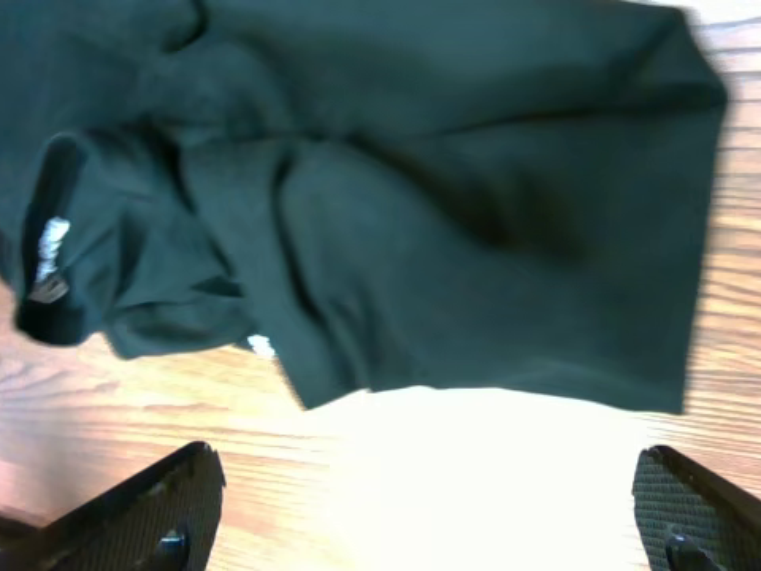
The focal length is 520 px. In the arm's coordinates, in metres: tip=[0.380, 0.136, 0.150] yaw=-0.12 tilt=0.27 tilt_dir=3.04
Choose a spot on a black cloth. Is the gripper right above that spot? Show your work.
Black cloth: at (384, 181)
Going straight down, the gripper lands at: (509, 248)
Error right in the picture ≈ -0.046 m
Error up in the picture ≈ 0.026 m
Picture right, in the arm's axes = (cos(yaw), sin(yaw)) = (cos(-0.12), sin(-0.12)) = (0.993, -0.120)
Picture up, in the arm's axes = (-sin(yaw), cos(yaw)) = (0.120, 0.993)
Move = error right × picture right + error up × picture up = -0.046 × (0.993, -0.120) + 0.026 × (0.120, 0.993) = (-0.043, 0.031) m
Goal = tip + move = (0.380, 0.136) + (-0.043, 0.031) = (0.337, 0.167) m
Distance to move = √((-0.043)² + 0.031²) = 0.053 m
Lined up (within 0.02 m)? 0.053 ≥ 0.02, so no
